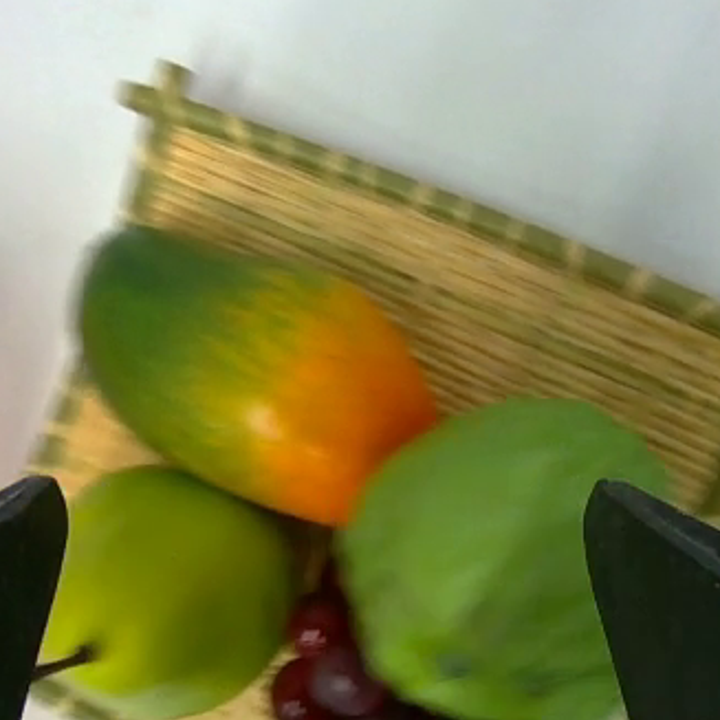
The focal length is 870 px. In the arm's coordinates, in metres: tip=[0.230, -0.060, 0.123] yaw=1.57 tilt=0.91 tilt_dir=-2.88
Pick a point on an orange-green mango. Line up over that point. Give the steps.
Orange-green mango: at (254, 371)
Spot straight below the gripper: (398, 471)
Gap right in the picture ≈ -0.040 m
Gap up in the picture ≈ 0.023 m
Picture right, in the arm's axes = (cos(yaw), sin(yaw)) = (cos(1.57), sin(1.57)) = (0.001, 1.000)
Picture up, in the arm's axes = (-sin(yaw), cos(yaw)) = (-1.000, 0.001)
Move = gap right × picture right + gap up × picture up = -0.040 × (0.001, 1.000) + 0.023 × (-1.000, 0.001) = (-0.023, -0.040) m
New position = tip + move = (0.230, -0.060) + (-0.023, -0.040) = (0.207, -0.100) m
Length of the move = √((-0.023)² + (-0.040)²) = 0.046 m
Lined up already (within 0.02 m)? 0.046 ≥ 0.02, so no
